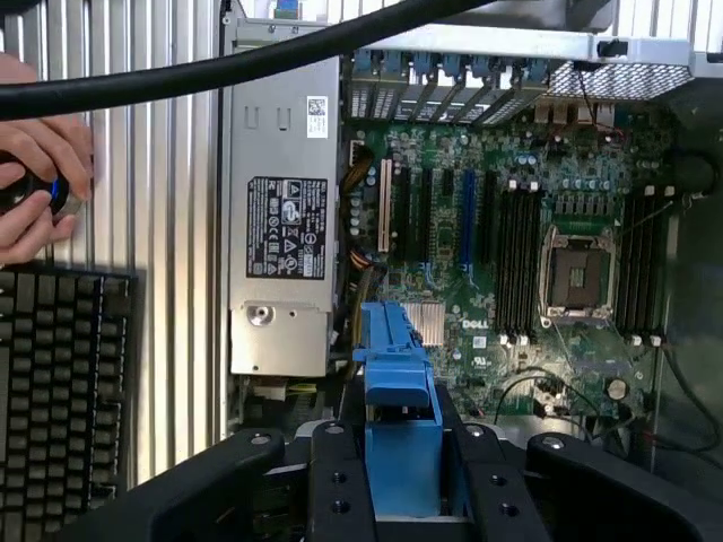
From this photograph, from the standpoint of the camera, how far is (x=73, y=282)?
0.416 metres

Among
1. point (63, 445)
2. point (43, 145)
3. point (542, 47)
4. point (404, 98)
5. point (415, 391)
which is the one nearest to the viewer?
point (415, 391)

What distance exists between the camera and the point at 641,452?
1.520 ft

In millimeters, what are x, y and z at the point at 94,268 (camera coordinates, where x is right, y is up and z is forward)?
(-271, 8, 447)

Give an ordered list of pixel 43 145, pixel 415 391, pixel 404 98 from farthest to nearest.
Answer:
1. pixel 43 145
2. pixel 404 98
3. pixel 415 391

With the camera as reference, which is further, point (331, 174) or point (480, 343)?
point (480, 343)

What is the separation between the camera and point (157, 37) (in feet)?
1.396

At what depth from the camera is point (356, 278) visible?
40.7cm

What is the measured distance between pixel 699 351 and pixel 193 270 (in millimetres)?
489

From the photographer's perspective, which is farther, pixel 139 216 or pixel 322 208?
pixel 139 216

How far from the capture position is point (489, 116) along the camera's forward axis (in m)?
0.398

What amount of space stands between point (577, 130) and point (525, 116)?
0.051 metres

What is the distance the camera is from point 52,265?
1.451 feet

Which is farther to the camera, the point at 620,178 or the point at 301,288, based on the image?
the point at 620,178

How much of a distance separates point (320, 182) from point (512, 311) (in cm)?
25.6

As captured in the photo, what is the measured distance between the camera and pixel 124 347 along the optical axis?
43.9cm

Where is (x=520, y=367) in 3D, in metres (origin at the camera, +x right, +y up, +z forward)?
(0.162, -0.093, 0.451)

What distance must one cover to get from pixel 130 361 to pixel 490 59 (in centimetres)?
42.5

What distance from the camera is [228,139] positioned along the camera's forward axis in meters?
0.274

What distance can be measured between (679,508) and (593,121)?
0.405 m

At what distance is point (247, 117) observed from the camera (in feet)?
0.905

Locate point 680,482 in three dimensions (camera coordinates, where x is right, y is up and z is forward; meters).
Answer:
(0.310, -0.201, 0.426)

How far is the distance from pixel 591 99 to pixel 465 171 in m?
0.124
